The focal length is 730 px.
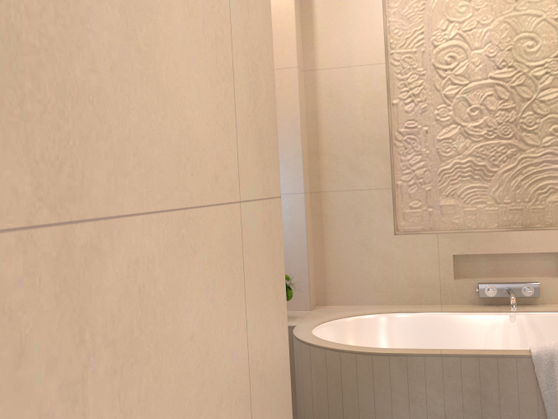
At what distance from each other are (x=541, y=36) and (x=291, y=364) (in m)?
1.99

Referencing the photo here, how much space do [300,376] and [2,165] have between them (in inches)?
112

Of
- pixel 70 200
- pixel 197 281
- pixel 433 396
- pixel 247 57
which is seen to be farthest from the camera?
pixel 433 396

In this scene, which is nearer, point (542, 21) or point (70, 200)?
point (70, 200)

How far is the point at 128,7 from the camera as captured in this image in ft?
1.67

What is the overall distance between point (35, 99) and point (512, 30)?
360 centimetres

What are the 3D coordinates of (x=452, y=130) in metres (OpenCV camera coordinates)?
(0.87, -0.40, 3.73)

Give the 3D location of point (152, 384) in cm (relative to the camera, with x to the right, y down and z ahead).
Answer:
(-9, 13, 52)

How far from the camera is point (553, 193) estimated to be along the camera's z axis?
3.65 m

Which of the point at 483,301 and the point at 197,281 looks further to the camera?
the point at 483,301

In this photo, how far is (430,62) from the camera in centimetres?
374

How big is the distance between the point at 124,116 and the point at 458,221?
11.2ft

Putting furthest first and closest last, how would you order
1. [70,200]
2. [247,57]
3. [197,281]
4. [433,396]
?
1. [433,396]
2. [247,57]
3. [197,281]
4. [70,200]

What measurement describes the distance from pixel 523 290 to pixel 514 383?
40.8 inches

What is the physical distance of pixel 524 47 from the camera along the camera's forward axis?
3.64 meters

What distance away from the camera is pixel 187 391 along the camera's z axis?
0.59m

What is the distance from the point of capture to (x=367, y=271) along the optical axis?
383 centimetres

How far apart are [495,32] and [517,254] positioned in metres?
1.10

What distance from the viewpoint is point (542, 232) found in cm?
364

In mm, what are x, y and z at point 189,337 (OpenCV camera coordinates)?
(-74, 106, 603)

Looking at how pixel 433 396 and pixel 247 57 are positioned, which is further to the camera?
pixel 433 396

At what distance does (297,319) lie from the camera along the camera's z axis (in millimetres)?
3521

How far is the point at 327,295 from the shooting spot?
3.88 meters
